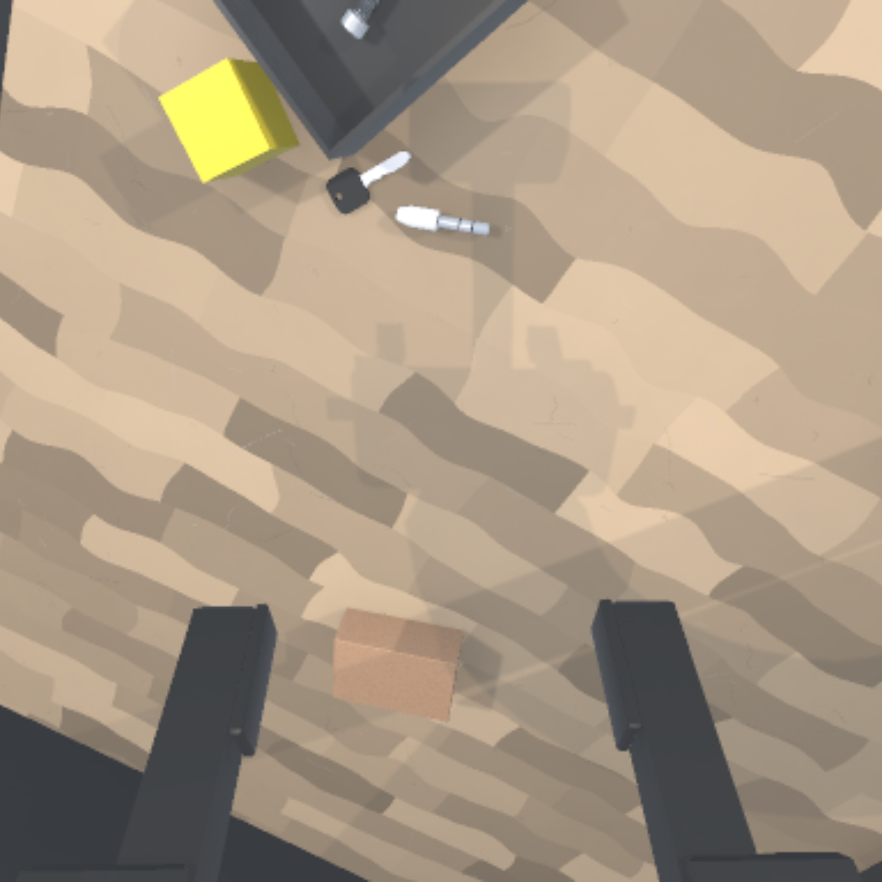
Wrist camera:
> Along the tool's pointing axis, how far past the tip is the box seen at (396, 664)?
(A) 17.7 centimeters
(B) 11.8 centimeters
(A) 17.7 centimeters
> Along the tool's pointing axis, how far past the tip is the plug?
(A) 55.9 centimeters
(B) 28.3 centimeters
(B) 28.3 centimeters
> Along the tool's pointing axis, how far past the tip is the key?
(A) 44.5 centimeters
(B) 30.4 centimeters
(B) 30.4 centimeters
